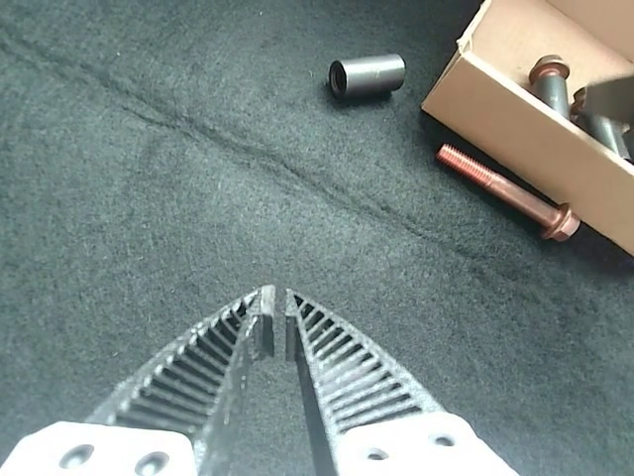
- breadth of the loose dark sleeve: 2.0 cm.
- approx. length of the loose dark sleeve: 3.8 cm.
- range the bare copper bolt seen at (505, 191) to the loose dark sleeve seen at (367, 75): 8.9 cm.
